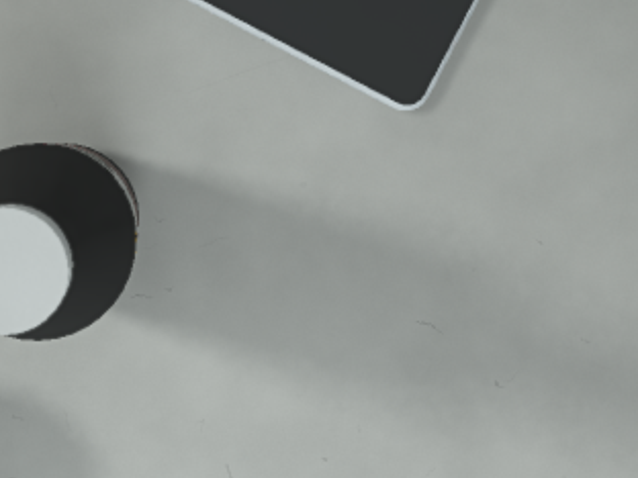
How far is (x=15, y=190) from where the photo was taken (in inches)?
14.59

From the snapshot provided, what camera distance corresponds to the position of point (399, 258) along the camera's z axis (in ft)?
1.845

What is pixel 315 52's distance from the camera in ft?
1.784

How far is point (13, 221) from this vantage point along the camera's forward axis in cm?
31.5

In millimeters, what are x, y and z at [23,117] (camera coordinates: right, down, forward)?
(-118, -49, 539)

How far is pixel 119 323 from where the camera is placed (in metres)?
0.550

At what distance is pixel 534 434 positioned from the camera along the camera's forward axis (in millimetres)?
574

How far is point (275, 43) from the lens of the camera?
0.543m

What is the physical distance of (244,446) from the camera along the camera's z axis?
560 mm

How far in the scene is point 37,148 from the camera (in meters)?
0.402
